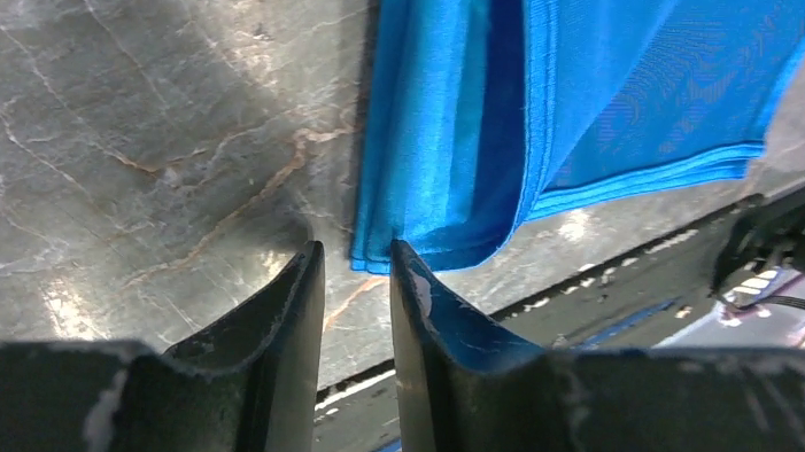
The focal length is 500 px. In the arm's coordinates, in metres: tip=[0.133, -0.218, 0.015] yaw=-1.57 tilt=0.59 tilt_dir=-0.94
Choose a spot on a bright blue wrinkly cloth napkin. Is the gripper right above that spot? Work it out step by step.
Bright blue wrinkly cloth napkin: at (595, 37)
Going straight down, the gripper lands at: (340, 236)
Offset right in the image ≈ 0.085 m
Offset up in the image ≈ 0.053 m
Image right, in the arm's axes = (cos(yaw), sin(yaw)) = (cos(-1.57), sin(-1.57)) = (0.001, -1.000)
Image up, in the arm's axes = (-sin(yaw), cos(yaw)) = (1.000, 0.001)
Move = offset right · image right + offset up · image up = 0.085 · (0.001, -1.000) + 0.053 · (1.000, 0.001) = (0.053, -0.085) m
Target = tip + move = (0.133, -0.218) + (0.053, -0.085) = (0.186, -0.303) m
Length of the move = √(0.053² + (-0.085)²) = 0.100 m
Lined up (within 0.02 m)? 0.100 ≥ 0.02, so no
